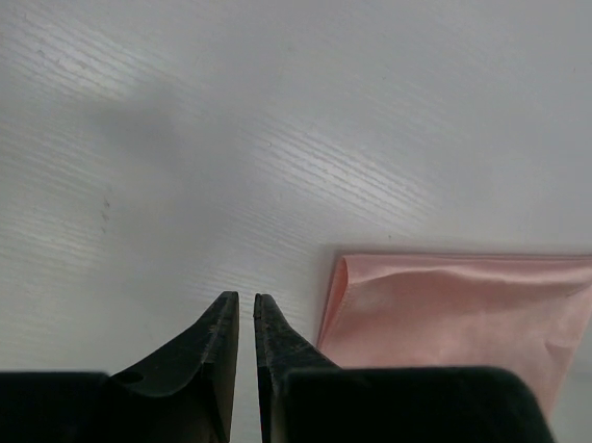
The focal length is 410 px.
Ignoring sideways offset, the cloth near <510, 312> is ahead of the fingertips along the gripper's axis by 3 in.
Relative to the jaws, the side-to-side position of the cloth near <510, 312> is 8 in to the right.
